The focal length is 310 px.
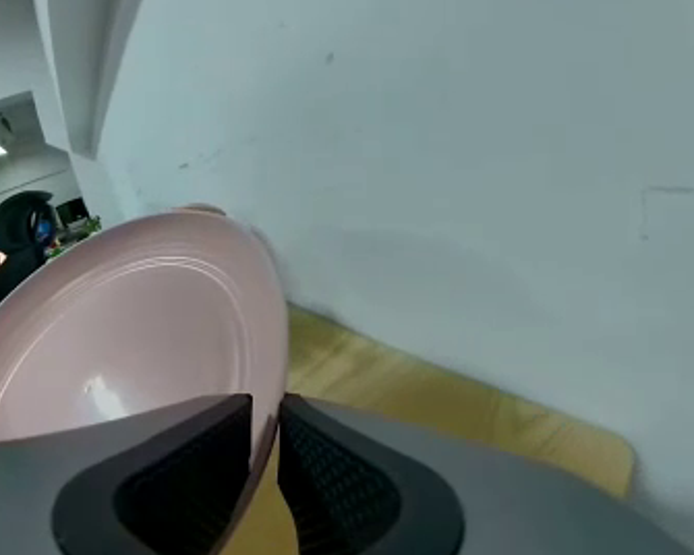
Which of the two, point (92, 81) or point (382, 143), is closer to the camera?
point (382, 143)

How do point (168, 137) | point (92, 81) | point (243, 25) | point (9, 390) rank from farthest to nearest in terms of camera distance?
point (92, 81), point (168, 137), point (243, 25), point (9, 390)

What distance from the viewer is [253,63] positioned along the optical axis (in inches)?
11.03

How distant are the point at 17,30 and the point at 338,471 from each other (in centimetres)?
351.9

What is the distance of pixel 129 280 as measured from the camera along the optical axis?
0.160 meters

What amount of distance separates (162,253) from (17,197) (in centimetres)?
76.0

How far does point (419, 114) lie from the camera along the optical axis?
0.205m

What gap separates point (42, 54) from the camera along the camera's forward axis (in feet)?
4.555

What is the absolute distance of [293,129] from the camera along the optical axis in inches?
11.54

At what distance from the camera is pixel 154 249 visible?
6.48 inches

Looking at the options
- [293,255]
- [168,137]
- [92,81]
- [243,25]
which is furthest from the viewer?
[92,81]

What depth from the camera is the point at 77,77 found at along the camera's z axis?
74.4cm

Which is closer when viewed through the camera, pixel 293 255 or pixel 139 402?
pixel 139 402

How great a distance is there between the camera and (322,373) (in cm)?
32.2

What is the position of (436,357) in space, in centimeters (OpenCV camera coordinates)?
(8.7, 7.7, 30.4)

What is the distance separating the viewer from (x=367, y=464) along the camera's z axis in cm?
7.2

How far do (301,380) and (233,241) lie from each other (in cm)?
21.2

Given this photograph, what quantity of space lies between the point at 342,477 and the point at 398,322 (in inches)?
9.74

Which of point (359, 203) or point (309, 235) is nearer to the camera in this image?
point (359, 203)

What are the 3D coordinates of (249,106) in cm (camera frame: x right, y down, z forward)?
(-10.9, -20.3, 32.1)

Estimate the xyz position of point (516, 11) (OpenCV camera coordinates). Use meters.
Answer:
(0.103, -0.140, 0.132)

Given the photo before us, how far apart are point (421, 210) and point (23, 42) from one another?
3385mm

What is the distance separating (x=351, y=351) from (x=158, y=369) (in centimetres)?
23.3
